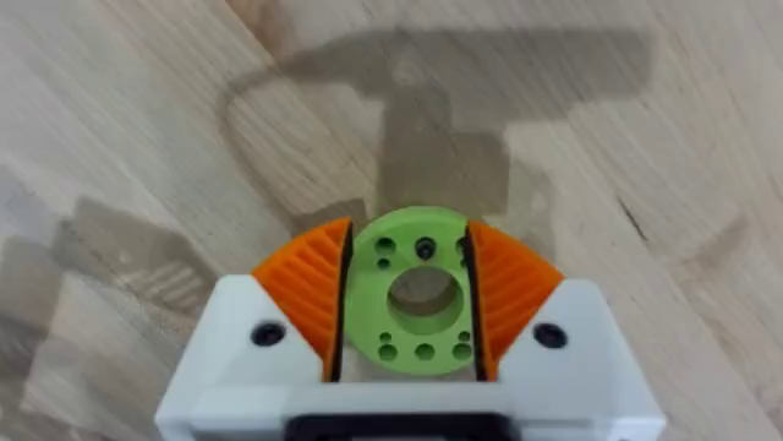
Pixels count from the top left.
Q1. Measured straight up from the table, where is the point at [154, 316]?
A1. 0 millimeters

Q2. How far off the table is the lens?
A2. 218 millimeters

